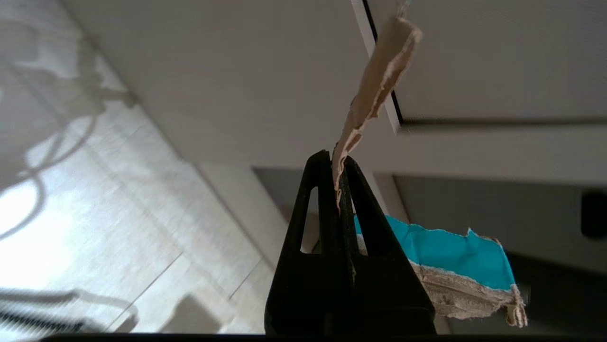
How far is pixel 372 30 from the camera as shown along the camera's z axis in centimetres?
25.8

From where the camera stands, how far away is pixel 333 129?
35.7cm
